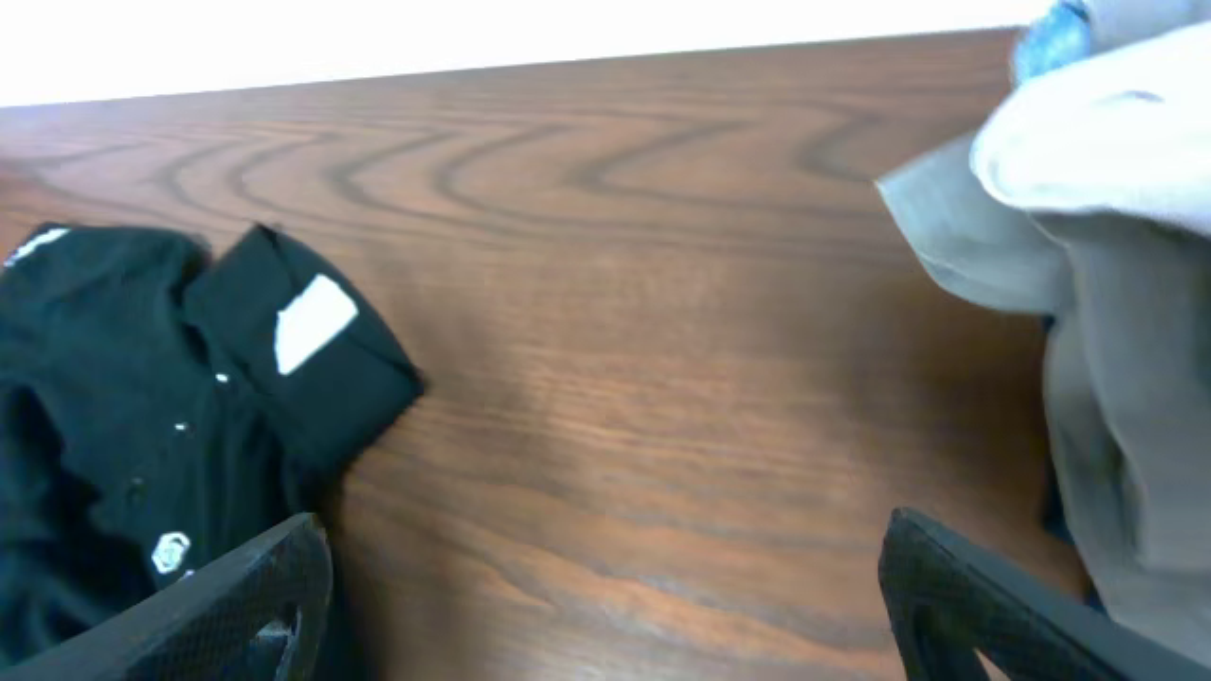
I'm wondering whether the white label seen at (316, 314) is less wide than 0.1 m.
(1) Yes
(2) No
(1)
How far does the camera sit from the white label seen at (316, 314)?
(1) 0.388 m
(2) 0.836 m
(1)
